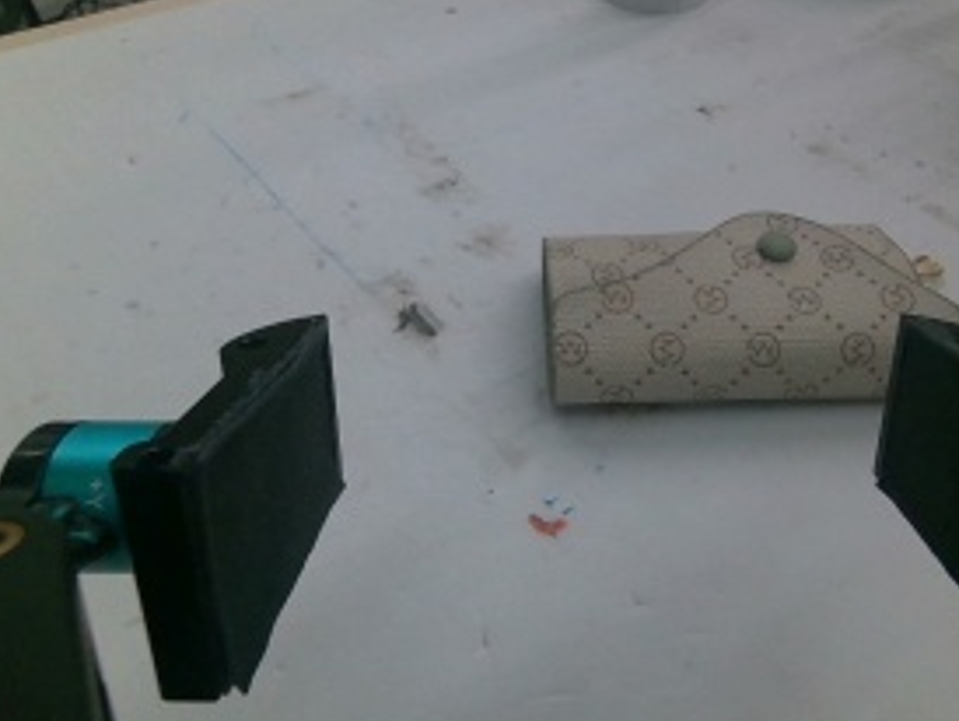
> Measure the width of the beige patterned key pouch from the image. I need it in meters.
roughly 0.053 metres
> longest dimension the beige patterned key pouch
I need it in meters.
roughly 0.107 metres
